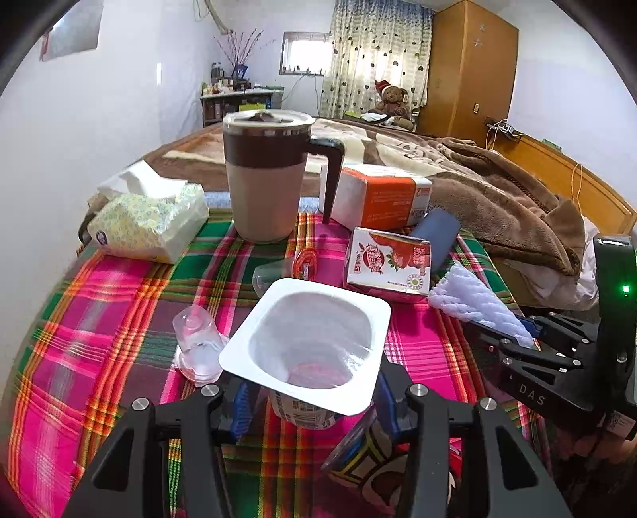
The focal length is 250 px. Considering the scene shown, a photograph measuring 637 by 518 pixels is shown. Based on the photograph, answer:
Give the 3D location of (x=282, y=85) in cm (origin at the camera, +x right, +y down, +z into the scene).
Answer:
(-33.6, -196.0, 189.5)

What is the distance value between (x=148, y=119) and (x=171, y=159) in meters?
1.16

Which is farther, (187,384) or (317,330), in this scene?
(187,384)

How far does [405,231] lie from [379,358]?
0.824 feet

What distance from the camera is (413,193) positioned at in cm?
27.6

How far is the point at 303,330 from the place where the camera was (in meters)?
0.11

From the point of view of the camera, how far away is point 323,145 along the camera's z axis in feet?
0.66

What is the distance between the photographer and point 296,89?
6.307ft

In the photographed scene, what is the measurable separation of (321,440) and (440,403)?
0.09 m

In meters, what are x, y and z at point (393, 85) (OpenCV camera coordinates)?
(0.776, -1.935, 1.777)

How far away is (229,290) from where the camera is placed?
20.7 centimetres

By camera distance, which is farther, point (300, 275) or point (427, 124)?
point (427, 124)

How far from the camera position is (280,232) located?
25.8 centimetres

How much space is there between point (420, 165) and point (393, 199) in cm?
56.6

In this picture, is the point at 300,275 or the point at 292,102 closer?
the point at 300,275

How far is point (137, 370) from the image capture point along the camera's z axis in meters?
0.14

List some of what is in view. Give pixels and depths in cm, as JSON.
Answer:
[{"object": "yogurt cup", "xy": [311, 351], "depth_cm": 10.2}]

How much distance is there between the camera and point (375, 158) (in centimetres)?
74.6
